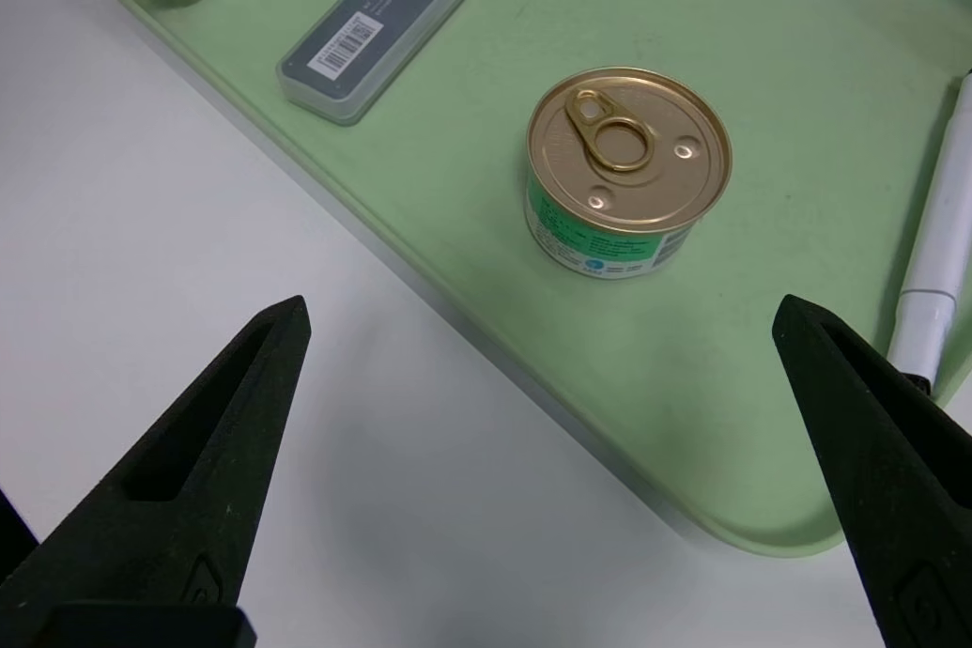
| breadth of the tin | 6.5 centimetres |
| measured depth of the tin | 20.0 centimetres |
